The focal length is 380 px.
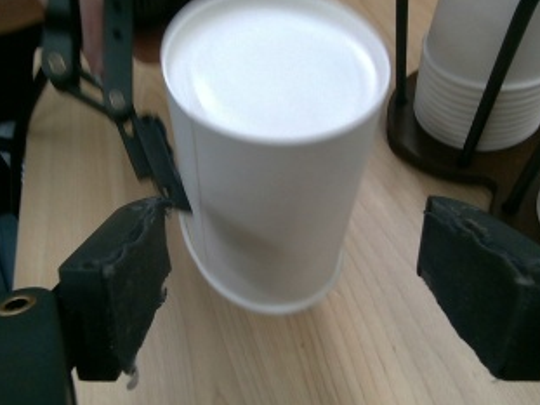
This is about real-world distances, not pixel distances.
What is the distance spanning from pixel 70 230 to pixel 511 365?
28.8 cm

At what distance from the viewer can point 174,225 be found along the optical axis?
26.4 centimetres

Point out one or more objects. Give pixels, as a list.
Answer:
- cup (270, 165)

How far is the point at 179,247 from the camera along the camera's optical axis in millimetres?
253

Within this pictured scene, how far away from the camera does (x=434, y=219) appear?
0.090 meters

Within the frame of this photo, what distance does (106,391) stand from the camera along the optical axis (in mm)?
210

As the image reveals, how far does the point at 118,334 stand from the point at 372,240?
182 mm

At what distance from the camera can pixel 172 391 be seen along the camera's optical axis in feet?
0.666

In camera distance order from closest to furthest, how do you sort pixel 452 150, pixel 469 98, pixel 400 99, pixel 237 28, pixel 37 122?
1. pixel 237 28
2. pixel 469 98
3. pixel 452 150
4. pixel 400 99
5. pixel 37 122

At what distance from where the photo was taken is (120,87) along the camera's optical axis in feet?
0.438

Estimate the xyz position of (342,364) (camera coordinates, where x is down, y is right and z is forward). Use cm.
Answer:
(8.3, 3.7, 19.4)

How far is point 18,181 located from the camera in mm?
394

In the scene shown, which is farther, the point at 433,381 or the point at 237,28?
the point at 433,381

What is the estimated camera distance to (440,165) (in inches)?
9.18

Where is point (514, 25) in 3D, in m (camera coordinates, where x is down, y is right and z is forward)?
(-0.072, 0.099, 0.152)

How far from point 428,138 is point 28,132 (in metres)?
0.354

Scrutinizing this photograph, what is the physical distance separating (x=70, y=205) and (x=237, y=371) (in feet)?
0.622

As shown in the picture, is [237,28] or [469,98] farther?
[469,98]
